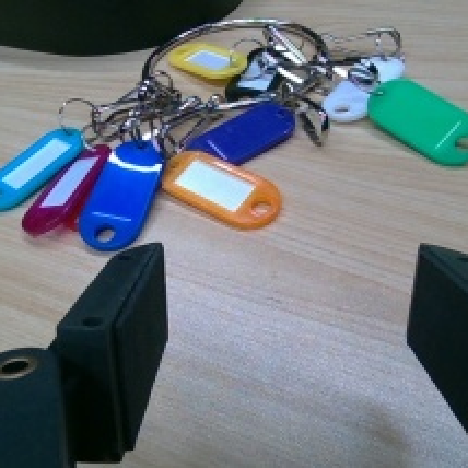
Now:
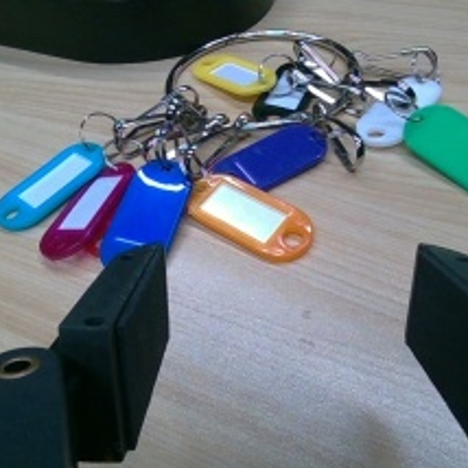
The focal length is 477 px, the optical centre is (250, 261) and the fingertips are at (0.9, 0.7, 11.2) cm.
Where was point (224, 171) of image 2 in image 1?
[196, 148]
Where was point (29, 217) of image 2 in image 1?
[12, 198]
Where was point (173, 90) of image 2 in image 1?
[149, 76]
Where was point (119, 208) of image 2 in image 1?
[96, 186]
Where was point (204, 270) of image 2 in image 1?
[176, 238]
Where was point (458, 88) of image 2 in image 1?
[421, 65]
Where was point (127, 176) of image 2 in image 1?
[104, 155]
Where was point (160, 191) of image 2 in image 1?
[136, 171]
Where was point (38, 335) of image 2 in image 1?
[21, 305]
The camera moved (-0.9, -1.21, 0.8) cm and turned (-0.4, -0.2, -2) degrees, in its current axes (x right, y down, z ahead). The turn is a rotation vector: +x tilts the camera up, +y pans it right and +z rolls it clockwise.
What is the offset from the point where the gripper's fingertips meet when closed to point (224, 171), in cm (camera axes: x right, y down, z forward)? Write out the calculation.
In image 1: (196, 148)
Lens distortion: small
Corrected for the turn = (196, 148) rotated by (0.4, 0.2, 2) degrees = (202, 143)
Parallax in y = 143 − 171 = -28 px
Pixels from centre = 143 − 261 = -118 px
Depth = (focal length × move down − pixels from centre × move ahead) / parallax = (477 × (-1.21) − (-118) × 0.8) / (-28) = (-577.17 − (-94.4)) / (-28) = -482.77 / (-28) = 17.2 cm
Right of the camera = (x − centre x) × depth / focal length = (224 − 250) × 17.2 / 477 = -0.9 cm
Down from the camera = (y − centre y) × depth / focal length = (171 − 261) × 17.2 / 477 = -3.2 cm
Offset = (right, down, depth) − fingertips = (-0.9, -3.2, 17.2) − (0.9, 0.7, 11.2) = (-1.8, -3.9, 6.0) cm
If I closed now, would that point be between the fingertips? no
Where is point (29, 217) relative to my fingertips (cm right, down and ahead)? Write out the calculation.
In image 1: (12, 198)
Lens distortion: small
Corrected for the turn = (12, 198) rotated by (0.4, 0.2, 2) degrees = (16, 186)
Parallax in y = 186 − 217 = -31 px
Pixels from centre = 186 − 261 = -75 px
Depth = (focal length × move down − pixels from centre × move ahead) / parallax = (477 × (-1.21) − (-75) × 0.8) / (-31) = (-577.17 − (-60)) / (-31) = -517.17 / (-31) = 16.7 cm
Right of the camera = (x − centre x) × depth / focal length = (29 − 250) × 16.7 / 477 = -7.7 cm
Down from the camera = (y − centre y) × depth / focal length = (217 − 261) × 16.7 / 477 = -1.5 cm
Offset = (right, down, depth) − fingertips = (-7.7, -1.5, 16.7) − (0.9, 0.7, 11.2) = (-8.6, -2.2, 5.5) cm
If I closed now, would that point be between the fingertips? no
